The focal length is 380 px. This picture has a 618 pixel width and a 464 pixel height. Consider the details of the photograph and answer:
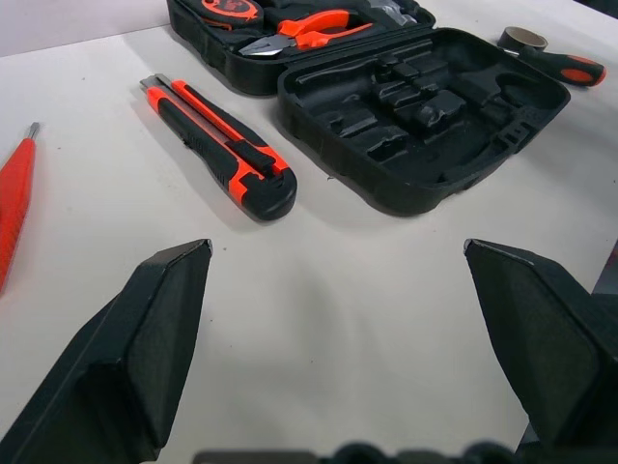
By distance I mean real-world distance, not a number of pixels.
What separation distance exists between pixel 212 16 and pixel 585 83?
378 millimetres

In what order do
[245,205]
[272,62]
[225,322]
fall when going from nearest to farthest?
[225,322] < [245,205] < [272,62]

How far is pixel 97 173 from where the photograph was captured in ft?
0.63

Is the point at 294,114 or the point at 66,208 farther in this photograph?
the point at 294,114

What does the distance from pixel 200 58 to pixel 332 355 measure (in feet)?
0.77

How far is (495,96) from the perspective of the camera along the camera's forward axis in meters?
0.30

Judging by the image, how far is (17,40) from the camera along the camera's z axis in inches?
9.81

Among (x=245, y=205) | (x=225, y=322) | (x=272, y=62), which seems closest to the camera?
(x=225, y=322)

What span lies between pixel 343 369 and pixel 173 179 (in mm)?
128

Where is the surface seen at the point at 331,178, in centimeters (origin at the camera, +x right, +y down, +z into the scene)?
(1.4, -3.3, 22.3)

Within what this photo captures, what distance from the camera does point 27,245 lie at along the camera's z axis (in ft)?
0.53

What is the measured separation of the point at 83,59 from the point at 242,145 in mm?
135

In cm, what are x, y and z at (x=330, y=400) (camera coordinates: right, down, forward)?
(0.9, 6.4, 14.6)

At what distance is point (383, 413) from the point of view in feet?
0.48

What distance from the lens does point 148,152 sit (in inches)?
8.20

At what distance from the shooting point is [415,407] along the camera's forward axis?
15.0 cm

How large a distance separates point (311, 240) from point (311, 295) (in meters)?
0.03

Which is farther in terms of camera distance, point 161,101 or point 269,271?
point 161,101

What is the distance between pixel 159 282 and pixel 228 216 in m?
0.12

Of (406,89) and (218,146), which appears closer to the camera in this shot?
(218,146)

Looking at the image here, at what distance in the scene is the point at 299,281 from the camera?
0.18 m

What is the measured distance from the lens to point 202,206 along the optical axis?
193 millimetres

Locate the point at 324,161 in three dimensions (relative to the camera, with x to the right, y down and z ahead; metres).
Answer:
(0.010, -0.044, 0.231)
